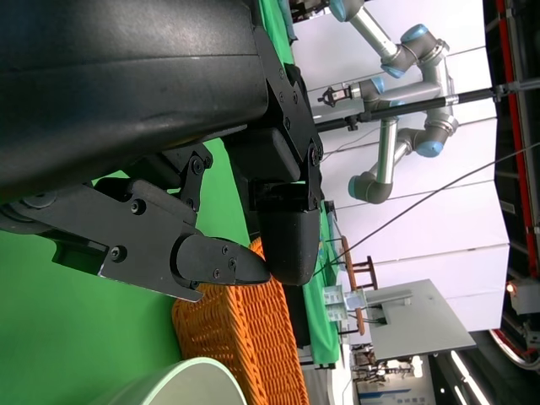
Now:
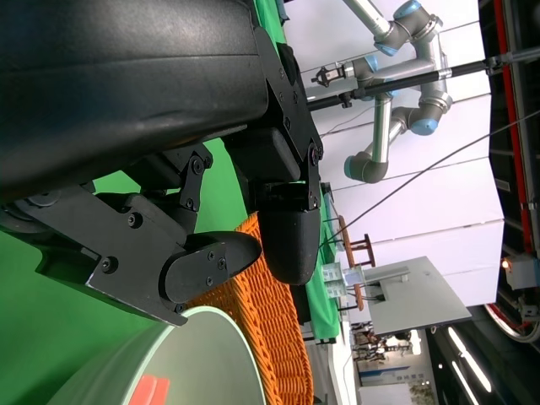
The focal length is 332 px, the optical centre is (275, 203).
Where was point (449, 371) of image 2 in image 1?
[451, 396]
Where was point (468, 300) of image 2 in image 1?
[472, 326]
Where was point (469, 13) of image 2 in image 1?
[475, 38]
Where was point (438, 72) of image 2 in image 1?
[445, 98]
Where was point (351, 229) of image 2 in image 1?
[354, 252]
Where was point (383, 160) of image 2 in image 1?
[388, 181]
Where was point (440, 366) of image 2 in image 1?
[442, 391]
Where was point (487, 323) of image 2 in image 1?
[491, 348]
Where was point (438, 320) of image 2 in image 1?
[440, 347]
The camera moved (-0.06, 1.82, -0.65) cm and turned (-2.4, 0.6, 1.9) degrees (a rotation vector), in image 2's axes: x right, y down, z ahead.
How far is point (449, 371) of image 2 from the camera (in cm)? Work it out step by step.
In image 1: (451, 396)
Lens distortion: small
With the camera's turn undone = (451, 396) rotated by (2.4, -0.6, -1.9) degrees = (449, 371)
Disparity in x = 449 - 449 = 0 px, too small to triangulate
Depth by eye ~ 504.1 cm
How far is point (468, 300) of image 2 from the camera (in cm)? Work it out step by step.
In image 1: (472, 326)
Lens distortion: small
With the camera's turn undone = (472, 326) rotated by (2.4, -0.6, -1.9) degrees = (468, 303)
Disparity in y = 303 - 300 = 3 px, too small to triangulate
Depth by eye ~ 218.1 cm
